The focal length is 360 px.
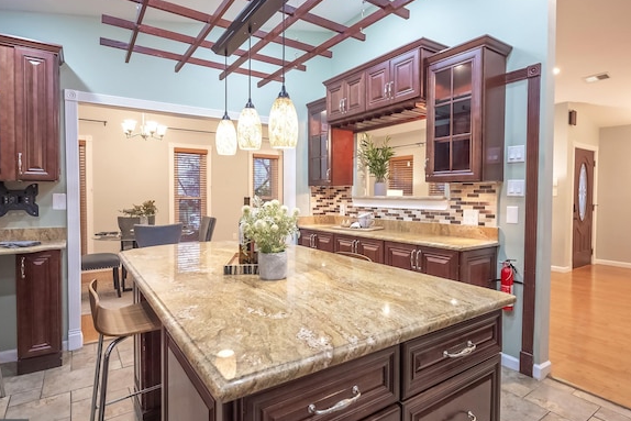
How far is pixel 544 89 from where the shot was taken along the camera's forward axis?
255 centimetres

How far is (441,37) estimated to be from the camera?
330cm

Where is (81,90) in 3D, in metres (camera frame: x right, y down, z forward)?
(-2.04, -1.05, 3.09)

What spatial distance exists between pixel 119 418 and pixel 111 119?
512 centimetres

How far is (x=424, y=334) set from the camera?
1.13 metres

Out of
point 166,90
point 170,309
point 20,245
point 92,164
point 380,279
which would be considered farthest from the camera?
point 92,164

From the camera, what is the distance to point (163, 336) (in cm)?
132

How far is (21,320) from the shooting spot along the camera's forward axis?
258 cm

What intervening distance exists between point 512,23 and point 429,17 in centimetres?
87

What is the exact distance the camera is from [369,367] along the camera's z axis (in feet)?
3.32

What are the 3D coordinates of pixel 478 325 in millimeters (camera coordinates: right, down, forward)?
(580, 410, 1305)

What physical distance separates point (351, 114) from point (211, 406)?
3238mm

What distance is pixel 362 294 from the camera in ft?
4.59

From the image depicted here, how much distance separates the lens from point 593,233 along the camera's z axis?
6807 mm

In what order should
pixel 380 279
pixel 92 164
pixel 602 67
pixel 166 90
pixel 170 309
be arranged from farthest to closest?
pixel 92 164
pixel 602 67
pixel 166 90
pixel 380 279
pixel 170 309

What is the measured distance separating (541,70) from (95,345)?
4.16m

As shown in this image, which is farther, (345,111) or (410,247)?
(345,111)

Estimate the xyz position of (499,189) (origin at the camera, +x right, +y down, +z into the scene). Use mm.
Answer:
(1432, -163, 2860)

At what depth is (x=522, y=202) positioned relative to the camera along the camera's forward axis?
106 inches

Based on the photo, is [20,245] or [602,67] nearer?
[20,245]

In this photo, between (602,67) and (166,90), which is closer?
(166,90)

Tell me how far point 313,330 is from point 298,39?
420 cm

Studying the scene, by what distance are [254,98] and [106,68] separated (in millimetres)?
1501
